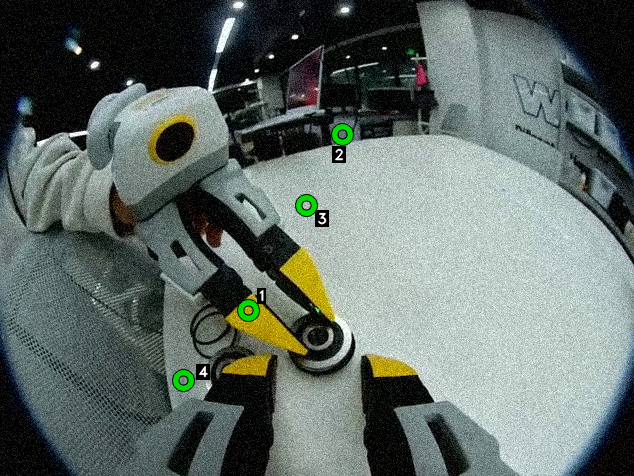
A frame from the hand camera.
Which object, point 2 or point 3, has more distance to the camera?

point 2

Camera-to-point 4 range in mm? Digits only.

114

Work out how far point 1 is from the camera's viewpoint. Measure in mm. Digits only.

102

